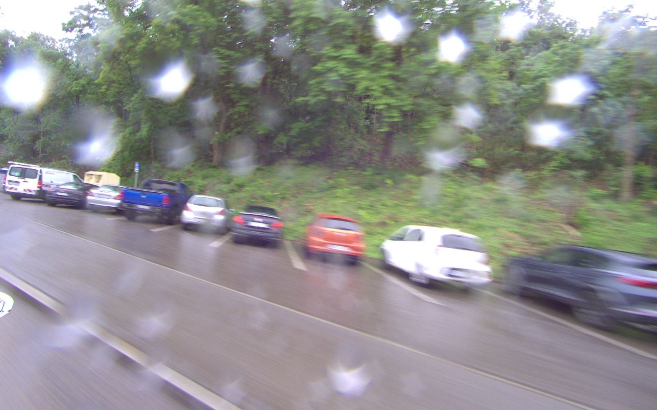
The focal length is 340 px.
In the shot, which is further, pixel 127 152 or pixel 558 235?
pixel 127 152

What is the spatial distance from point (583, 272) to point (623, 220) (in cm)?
1076

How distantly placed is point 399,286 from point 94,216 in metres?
13.8

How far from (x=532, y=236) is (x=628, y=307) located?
819 centimetres

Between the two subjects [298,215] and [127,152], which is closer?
[298,215]

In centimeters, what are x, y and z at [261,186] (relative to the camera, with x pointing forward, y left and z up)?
(2165, 437, 174)

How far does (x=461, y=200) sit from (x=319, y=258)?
9.99 m

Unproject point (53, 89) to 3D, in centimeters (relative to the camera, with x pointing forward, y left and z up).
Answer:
(3330, 2723, 1187)

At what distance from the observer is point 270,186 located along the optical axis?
70.2ft

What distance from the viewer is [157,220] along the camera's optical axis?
17.0m

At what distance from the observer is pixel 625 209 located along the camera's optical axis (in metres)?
17.1

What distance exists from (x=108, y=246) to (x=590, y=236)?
1702 cm

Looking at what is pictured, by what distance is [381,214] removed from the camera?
17.0 m

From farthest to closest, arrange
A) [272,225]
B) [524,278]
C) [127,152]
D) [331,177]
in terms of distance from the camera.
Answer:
[127,152] → [331,177] → [272,225] → [524,278]

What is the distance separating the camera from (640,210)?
15219mm

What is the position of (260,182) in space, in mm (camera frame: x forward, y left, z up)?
(21715, 4489, 1966)

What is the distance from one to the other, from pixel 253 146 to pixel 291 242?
45.6 ft

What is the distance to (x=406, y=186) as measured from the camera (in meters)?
19.4

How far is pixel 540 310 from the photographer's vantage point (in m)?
7.52

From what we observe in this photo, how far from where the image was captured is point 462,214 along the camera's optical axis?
15.5 m

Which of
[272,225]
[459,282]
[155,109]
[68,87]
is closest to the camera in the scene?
[459,282]

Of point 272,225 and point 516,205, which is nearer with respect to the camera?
point 272,225

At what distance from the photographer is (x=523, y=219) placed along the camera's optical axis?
1515 cm
